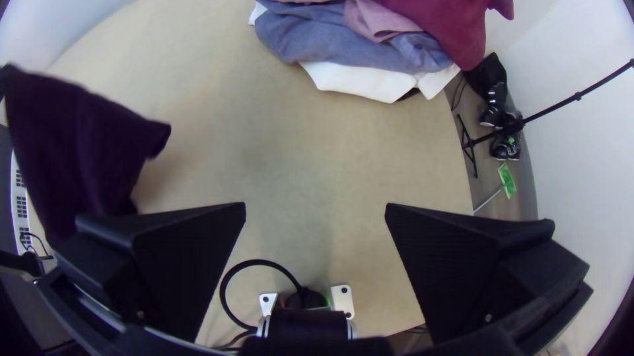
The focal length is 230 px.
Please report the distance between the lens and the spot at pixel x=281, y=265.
Approximately 25 cm.

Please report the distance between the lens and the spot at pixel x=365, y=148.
Approximately 28 cm.

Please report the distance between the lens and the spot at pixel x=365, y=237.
Approximately 26 cm.

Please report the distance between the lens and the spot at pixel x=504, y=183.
Approximately 118 cm.

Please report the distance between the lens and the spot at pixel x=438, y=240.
Approximately 6 cm.

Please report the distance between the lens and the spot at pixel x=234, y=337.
Approximately 22 cm.

